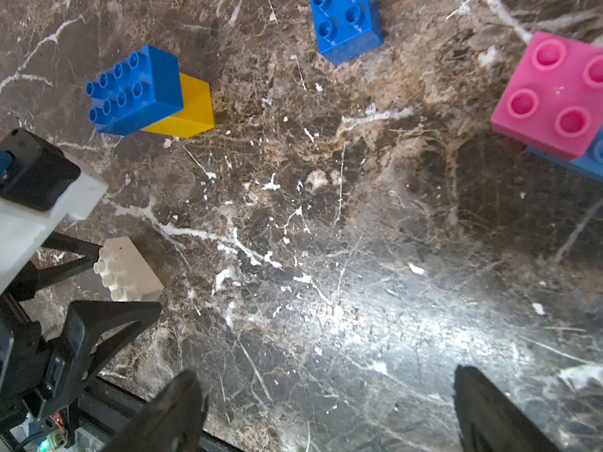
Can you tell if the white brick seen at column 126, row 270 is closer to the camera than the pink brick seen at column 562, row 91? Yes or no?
No
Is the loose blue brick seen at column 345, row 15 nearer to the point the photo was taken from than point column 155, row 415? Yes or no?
No
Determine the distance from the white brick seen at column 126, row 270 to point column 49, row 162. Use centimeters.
12
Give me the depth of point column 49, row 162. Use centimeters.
18
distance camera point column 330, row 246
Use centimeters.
20
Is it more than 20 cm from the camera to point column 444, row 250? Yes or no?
No
